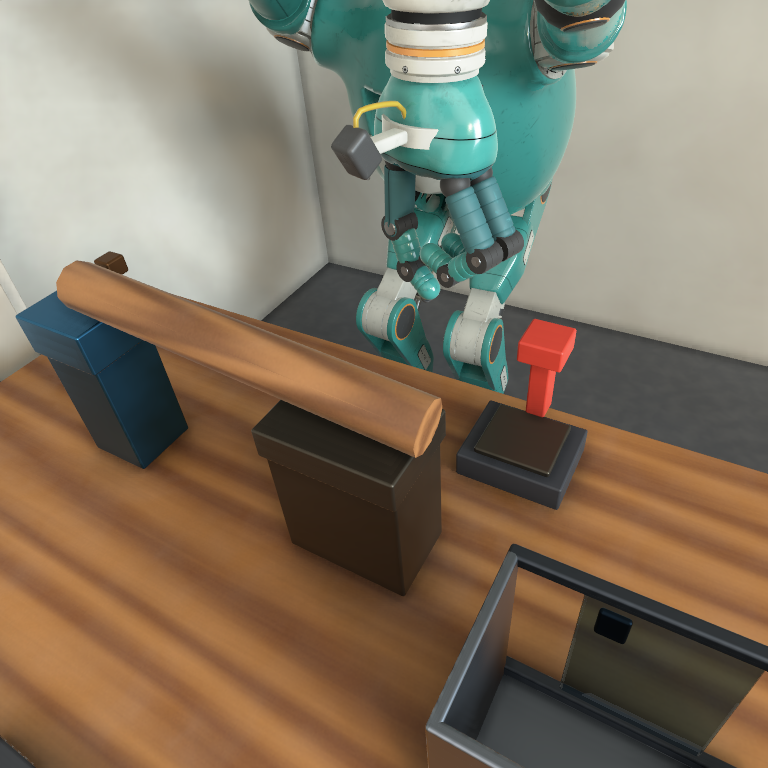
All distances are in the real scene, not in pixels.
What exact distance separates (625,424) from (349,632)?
4.516 feet

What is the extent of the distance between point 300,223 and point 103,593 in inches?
72.59

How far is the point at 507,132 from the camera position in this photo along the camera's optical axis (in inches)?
38.45

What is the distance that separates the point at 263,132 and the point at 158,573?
1678 millimetres

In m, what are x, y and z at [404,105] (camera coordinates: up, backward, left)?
(0.168, -0.368, -0.012)

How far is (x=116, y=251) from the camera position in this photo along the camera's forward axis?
1513mm

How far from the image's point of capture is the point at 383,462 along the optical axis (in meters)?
0.344

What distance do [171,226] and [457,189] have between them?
143.5cm

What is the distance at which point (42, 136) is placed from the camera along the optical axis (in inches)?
50.29

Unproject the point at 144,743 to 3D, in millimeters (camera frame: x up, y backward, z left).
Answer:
(-211, -358, 140)

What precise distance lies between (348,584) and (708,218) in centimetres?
154.4

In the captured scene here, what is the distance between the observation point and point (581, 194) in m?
1.703

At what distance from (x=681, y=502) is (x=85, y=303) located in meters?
0.451

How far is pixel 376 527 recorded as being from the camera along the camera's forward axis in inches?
14.74

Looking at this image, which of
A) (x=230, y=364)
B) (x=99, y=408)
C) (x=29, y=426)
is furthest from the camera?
(x=29, y=426)

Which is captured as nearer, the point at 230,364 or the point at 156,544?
the point at 230,364

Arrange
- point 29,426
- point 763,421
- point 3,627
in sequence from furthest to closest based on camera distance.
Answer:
point 763,421 > point 29,426 > point 3,627

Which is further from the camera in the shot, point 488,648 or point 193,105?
point 193,105

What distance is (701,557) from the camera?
16.61 inches

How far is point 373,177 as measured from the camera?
2.016 meters

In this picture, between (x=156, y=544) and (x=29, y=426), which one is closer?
(x=156, y=544)

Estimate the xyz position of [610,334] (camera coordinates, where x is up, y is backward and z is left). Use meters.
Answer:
(0.154, -1.896, -0.703)

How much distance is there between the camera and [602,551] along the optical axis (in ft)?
1.414
